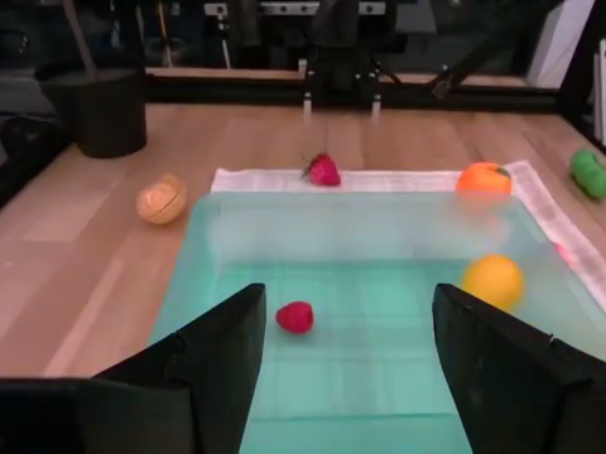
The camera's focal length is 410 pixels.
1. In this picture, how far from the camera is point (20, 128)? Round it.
52 cm
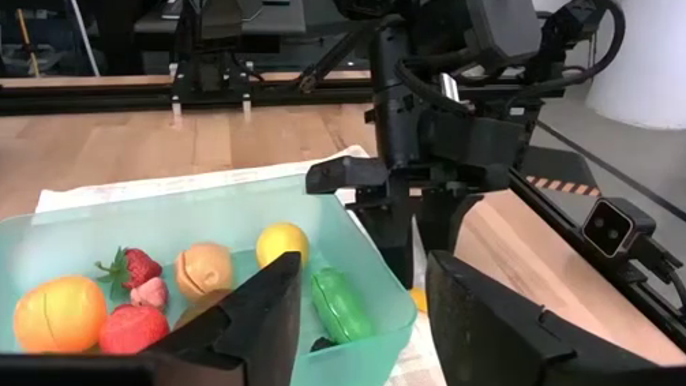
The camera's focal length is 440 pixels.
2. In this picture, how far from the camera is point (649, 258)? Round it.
39 cm
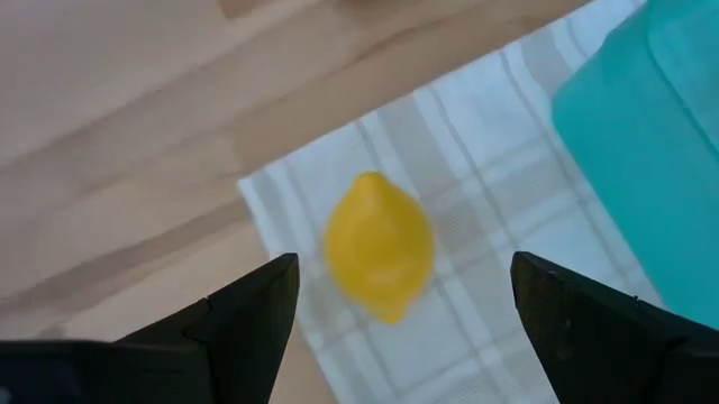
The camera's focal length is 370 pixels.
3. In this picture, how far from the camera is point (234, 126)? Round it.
17 cm
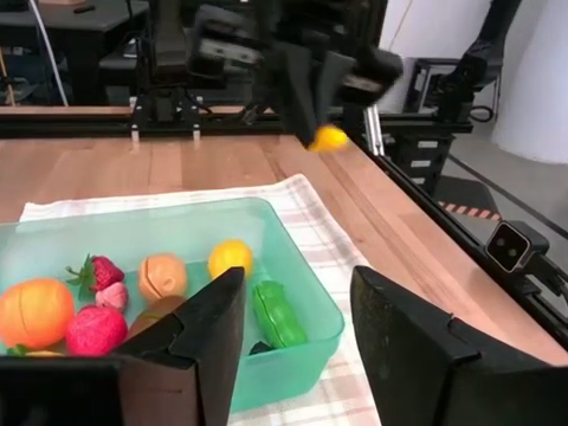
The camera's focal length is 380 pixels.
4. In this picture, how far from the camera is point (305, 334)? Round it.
30 cm
